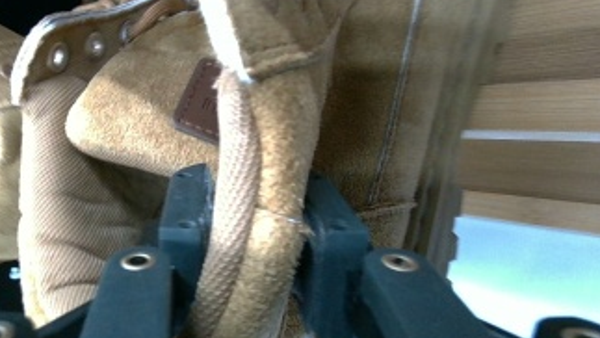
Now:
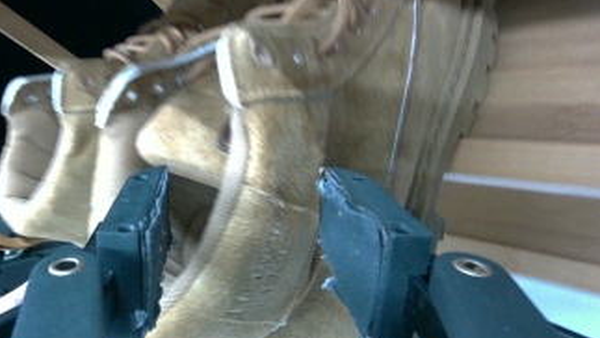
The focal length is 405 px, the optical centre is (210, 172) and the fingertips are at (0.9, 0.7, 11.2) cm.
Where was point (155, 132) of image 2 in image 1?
[88, 110]
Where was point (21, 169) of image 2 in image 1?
out of view
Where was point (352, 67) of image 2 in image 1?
[343, 4]
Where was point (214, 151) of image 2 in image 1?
[169, 132]
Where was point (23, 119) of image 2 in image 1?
out of view
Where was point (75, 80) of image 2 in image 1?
out of view
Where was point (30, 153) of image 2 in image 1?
out of view
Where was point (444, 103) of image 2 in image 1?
[466, 46]
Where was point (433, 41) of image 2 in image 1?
out of view
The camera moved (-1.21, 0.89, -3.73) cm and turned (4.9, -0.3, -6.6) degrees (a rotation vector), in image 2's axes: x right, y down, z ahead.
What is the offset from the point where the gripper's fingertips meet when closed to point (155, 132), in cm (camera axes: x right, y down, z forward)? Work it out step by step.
Match in image 1: (88, 110)
Lens distortion: small
With the camera's turn undone = (88, 110) rotated by (-4.9, 0.3, 6.6) degrees = (97, 132)
Parallax in x = 97 - 155 = -58 px
Pixels from centre = 97 - 210 = -113 px
Depth = (focal length * move right - pixels from centre * move ahead) / parallax = (405 * (-1.21) - (-113) * (-3.73)) / (-58) = (-490.05 - 421.49) / (-58) = -911.54 / (-58) = 15.7 cm
Right of the camera = (x - centre x) * depth / focal length = (155 - 210) * 15.7 / 405 = -2.1 cm
Down from the camera = (y - centre y) * depth / focal length = (132 - 172) * 15.7 / 405 = -1.6 cm
From the fingertips = (right, down, depth) - fingertips = (-2.1, -1.6, 15.7) - (0.9, 0.7, 11.2) = (-3.0, -2.3, 4.5) cm
Between the fingers? no
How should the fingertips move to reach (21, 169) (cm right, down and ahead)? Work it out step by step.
Match in image 1: out of view, so can't triangulate
Depth by eye: about 24.4 cm
Right of the camera = (x - centre x) * depth / focal length = (21 - 210) * 24.4 / 405 = -11.4 cm
Down from the camera = (y - centre y) * depth / focal length = (169 - 172) * 24.4 / 405 = -0.2 cm
From the fingertips = (right, down, depth) - fingertips = (-11.4, -0.2, 24.4) - (0.9, 0.7, 11.2) = (-12.3, -0.9, 13.2) cm
Between the fingers? no
